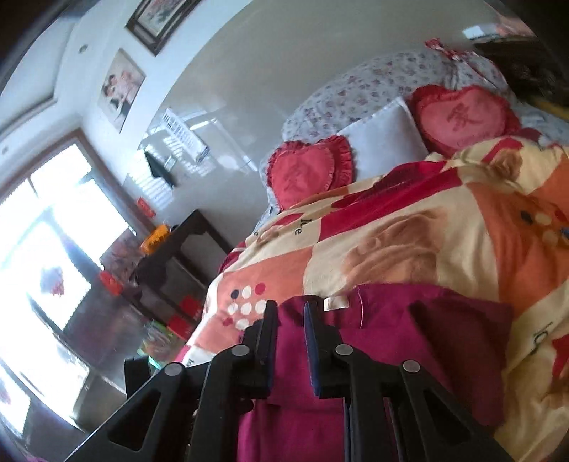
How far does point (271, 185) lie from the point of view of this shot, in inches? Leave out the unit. 40.5
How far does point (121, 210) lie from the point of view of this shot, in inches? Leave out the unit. 78.4
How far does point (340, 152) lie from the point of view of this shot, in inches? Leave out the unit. 28.3
